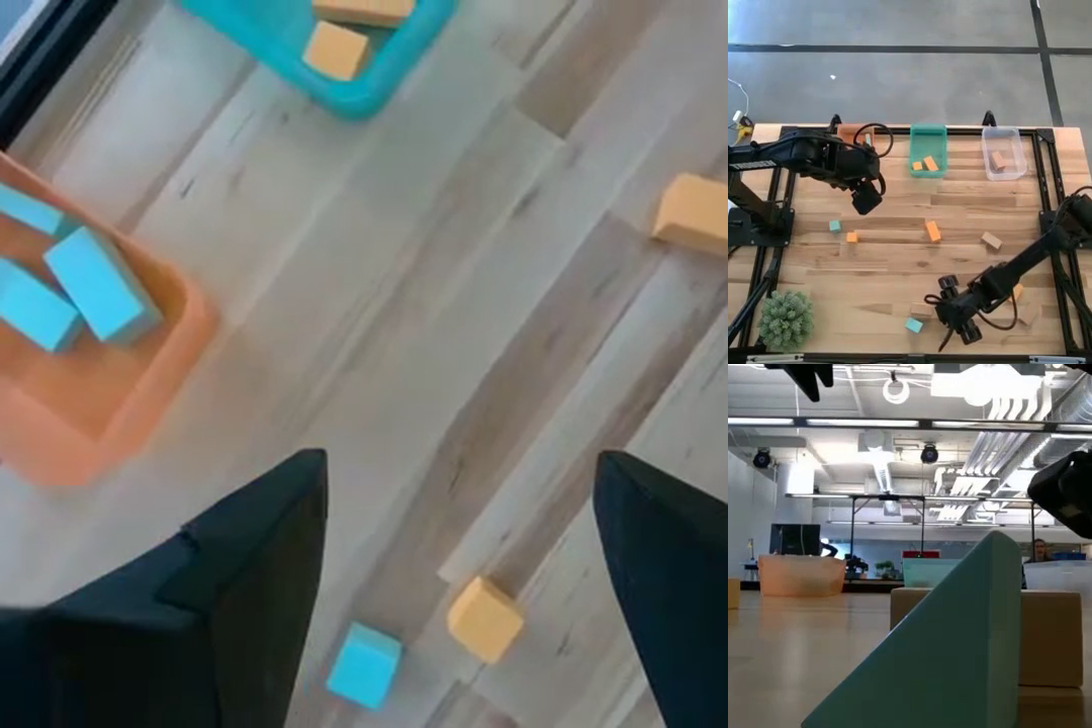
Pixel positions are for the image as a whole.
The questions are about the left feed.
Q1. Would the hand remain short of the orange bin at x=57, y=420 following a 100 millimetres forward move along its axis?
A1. yes

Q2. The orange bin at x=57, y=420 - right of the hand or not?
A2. no

